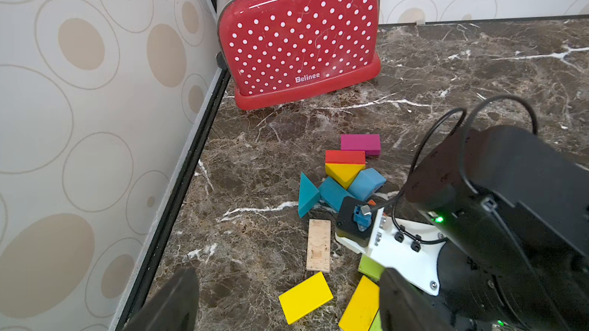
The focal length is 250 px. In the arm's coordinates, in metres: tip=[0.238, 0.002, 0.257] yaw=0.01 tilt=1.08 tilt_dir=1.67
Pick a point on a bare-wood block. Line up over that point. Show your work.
Bare-wood block: pixel (319, 245)
Where the gripper would land: (319, 309)
Error right in the image ≈ 0.006 m
Error up in the image ≈ 0.066 m
Image right, in the arm's axes = (cos(yaw), sin(yaw)) = (cos(0.01), sin(0.01)) = (1.000, 0.010)
Image up, in the arm's axes = (-sin(yaw), cos(yaw)) = (-0.010, 1.000)
Move = error right × image right + error up × image up = 0.006 × (1.000, 0.010) + 0.066 × (-0.010, 1.000) = (0.005, 0.066) m
Goal = tip + move = (0.238, 0.002) + (0.005, 0.066) = (0.243, 0.068) m
Length of the move = √(0.005² + 0.066²) = 0.066 m
Lined up before moving (within 0.02 m)? 0.066 ≥ 0.02, so no
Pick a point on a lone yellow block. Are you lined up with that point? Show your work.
Lone yellow block: pixel (305, 298)
Where the gripper would land: (319, 309)
Error right in the image ≈ -0.015 m
Error up in the image ≈ 0.011 m
Image right, in the arm's axes = (cos(yaw), sin(yaw)) = (cos(0.01), sin(0.01)) = (1.000, 0.010)
Image up, in the arm's axes = (-sin(yaw), cos(yaw)) = (-0.010, 1.000)
Move = error right × image right + error up × image up = -0.015 × (1.000, 0.010) + 0.011 × (-0.010, 1.000) = (-0.015, 0.011) m
Goal = tip + move = (0.238, 0.002) + (-0.015, 0.011) = (0.223, 0.013) m
Length of the move = √((-0.015)² + 0.011²) = 0.019 m
Lined up (within 0.02 m)? 0.019 < 0.02, so yes
